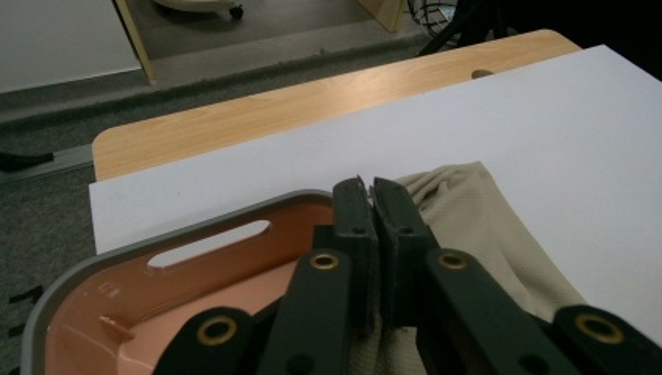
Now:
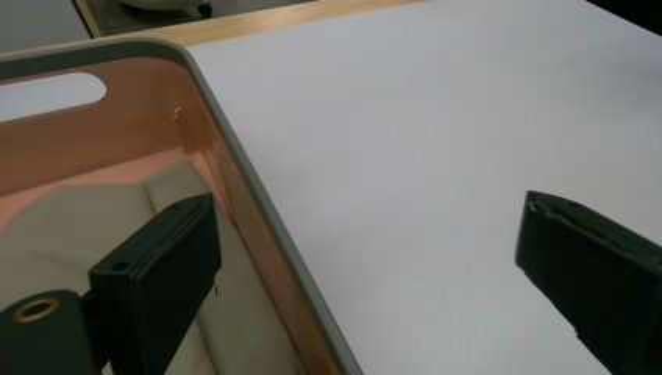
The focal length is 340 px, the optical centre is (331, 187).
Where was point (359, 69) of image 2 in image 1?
[449, 161]
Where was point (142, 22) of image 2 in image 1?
[175, 23]
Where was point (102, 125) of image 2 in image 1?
[257, 250]
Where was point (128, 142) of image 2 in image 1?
[271, 257]
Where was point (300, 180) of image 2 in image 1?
hidden
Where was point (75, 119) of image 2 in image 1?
[240, 249]
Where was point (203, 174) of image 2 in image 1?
hidden
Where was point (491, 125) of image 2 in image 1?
[575, 231]
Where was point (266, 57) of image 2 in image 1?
[362, 143]
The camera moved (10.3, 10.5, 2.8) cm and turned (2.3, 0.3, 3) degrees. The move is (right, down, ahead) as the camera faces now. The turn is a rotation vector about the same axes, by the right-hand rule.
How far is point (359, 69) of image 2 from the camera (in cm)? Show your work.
Match in image 1: (449, 161)
Lens distortion: small
With the camera's turn undone = (449, 161) rotated by (-2.3, -0.3, -3) degrees = (446, 169)
Parallax in y = 169 − 69 = 100 px
Pixels from centre = 169 − 187 = -18 px
Depth = (focal length × move down − pixels from centre × move ahead) ÷ parallax = (340 × 10.5 − (-18) × 2.8) ÷ 100 = (3570 − (-50.4)) ÷ 100 = 3620.4 ÷ 100 = 36.2 cm
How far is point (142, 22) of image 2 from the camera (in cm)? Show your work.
Match in image 1: (175, 23)
Lens distortion: small
With the camera's turn undone = (175, 23) rotated by (-2.3, -0.3, -3) degrees = (168, 47)
Parallax in x = 168 − 142 = 26 px
Pixels from centre = 168 − 331 = -163 px
Depth = (focal length × move right − pixels from centre × move ahead) ÷ parallax = (340 × 10.3 − (-163) × 2.8) ÷ 26 = (3502 − (-456.4)) ÷ 26 = 3958.4 ÷ 26 = 152.2 cm
